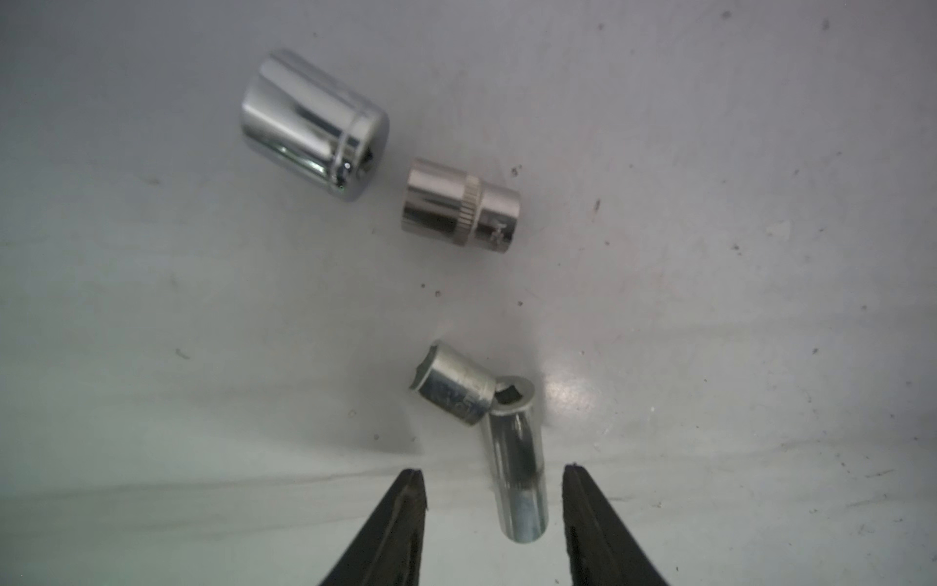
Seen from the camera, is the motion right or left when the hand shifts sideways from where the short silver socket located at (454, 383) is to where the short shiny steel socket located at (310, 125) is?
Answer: left
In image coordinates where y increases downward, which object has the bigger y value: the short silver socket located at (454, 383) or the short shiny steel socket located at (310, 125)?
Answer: the short silver socket
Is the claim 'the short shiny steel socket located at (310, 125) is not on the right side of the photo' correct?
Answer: yes
